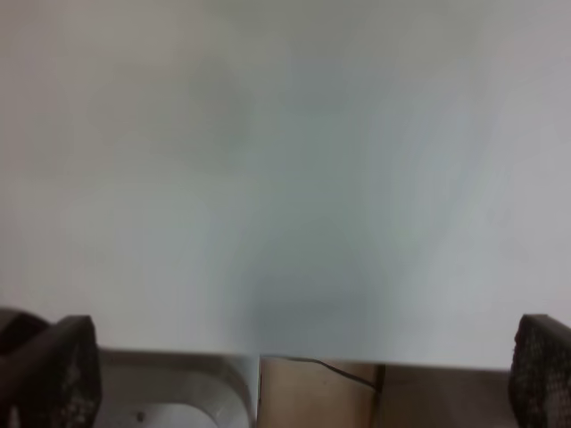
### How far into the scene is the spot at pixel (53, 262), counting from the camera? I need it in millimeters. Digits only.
324

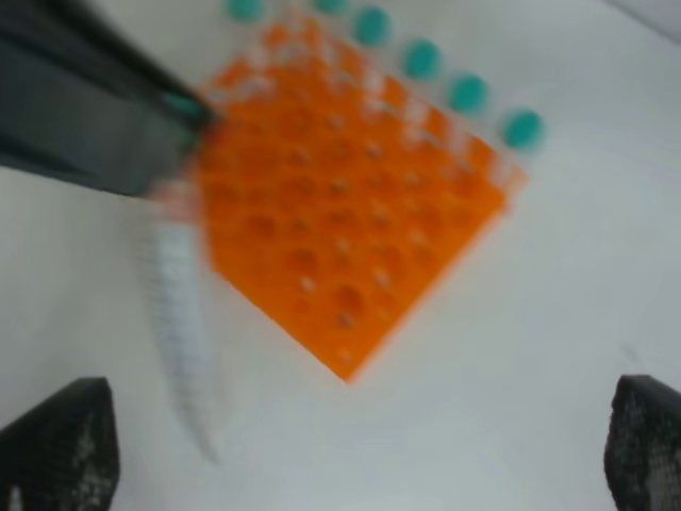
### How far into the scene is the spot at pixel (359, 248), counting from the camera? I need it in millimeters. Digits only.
392

